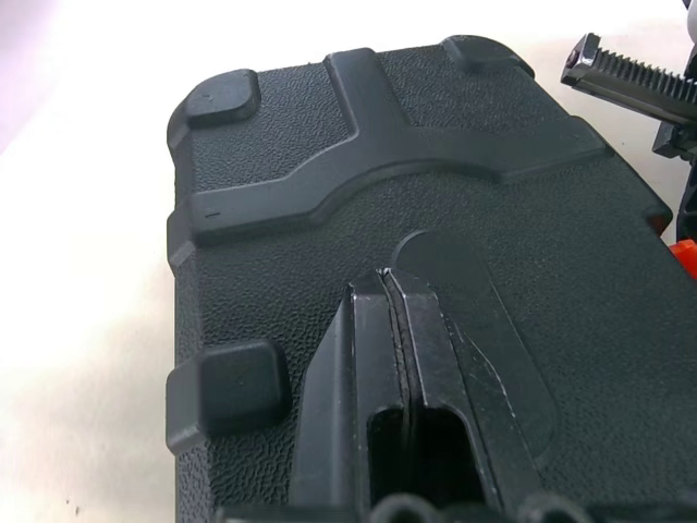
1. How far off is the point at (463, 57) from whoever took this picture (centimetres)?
That's 14.1 centimetres.
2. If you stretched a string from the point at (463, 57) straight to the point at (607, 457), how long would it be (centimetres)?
They're about 12.1 centimetres apart.
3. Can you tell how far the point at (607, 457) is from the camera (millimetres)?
Roughly 80 millimetres from the viewpoint.
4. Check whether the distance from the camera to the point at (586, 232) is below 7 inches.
yes
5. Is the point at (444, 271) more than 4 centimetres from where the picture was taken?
yes
